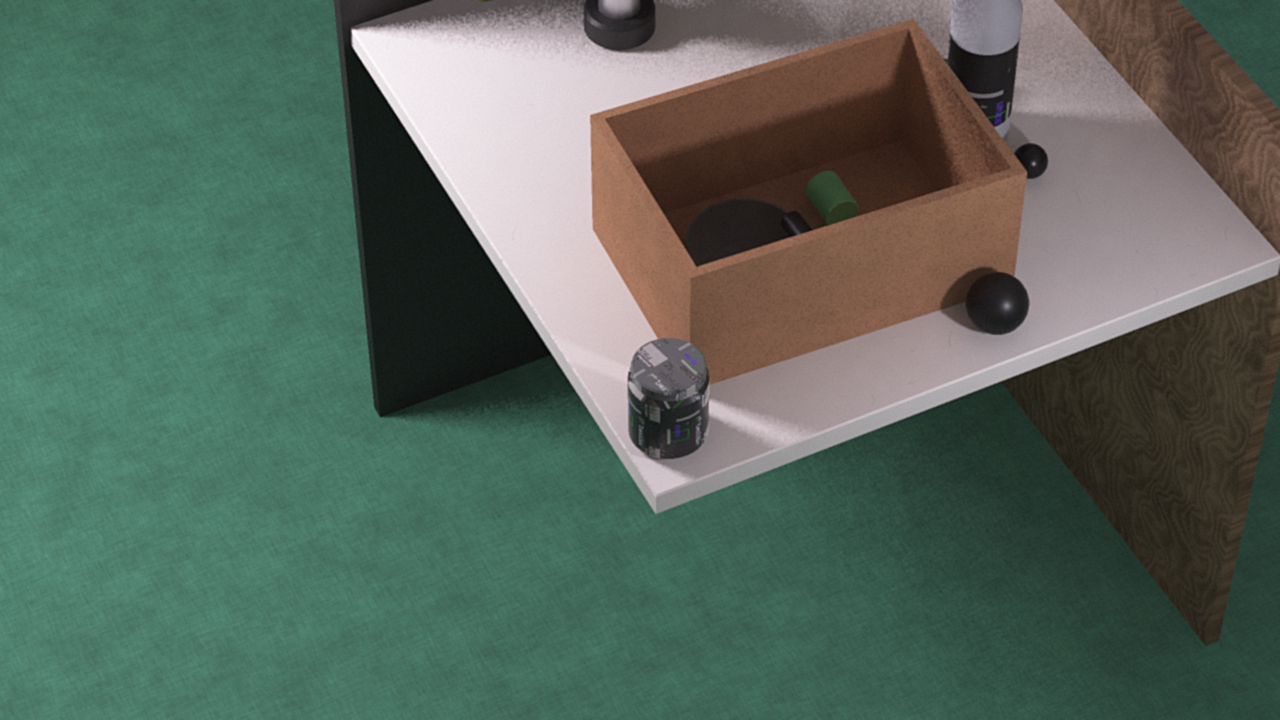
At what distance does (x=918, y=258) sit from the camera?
3275mm

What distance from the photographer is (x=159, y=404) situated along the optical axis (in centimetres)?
417.5

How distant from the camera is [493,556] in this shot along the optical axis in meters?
3.998

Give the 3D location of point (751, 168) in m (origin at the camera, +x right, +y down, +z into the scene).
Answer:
(0.122, -0.210, 3.454)

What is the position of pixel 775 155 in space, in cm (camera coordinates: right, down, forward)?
(14.9, -22.4, 345.5)

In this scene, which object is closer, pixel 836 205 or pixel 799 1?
pixel 836 205

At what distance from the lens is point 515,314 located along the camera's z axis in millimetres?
4142

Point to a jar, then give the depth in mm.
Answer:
[668, 398], 3140 mm

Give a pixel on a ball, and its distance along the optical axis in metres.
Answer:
(997, 303), 3.277 metres

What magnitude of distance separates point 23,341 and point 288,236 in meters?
0.396

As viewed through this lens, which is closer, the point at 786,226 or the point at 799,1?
the point at 786,226

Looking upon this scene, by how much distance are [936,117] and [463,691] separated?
0.969 meters

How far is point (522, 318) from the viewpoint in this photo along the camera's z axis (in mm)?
4154

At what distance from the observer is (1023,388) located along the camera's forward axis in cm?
413.7

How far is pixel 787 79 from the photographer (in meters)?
3.378

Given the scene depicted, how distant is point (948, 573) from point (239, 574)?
896mm

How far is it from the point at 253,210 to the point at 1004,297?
4.840 feet

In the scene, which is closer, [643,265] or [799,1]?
[643,265]

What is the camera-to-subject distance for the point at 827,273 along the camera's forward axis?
3.231m
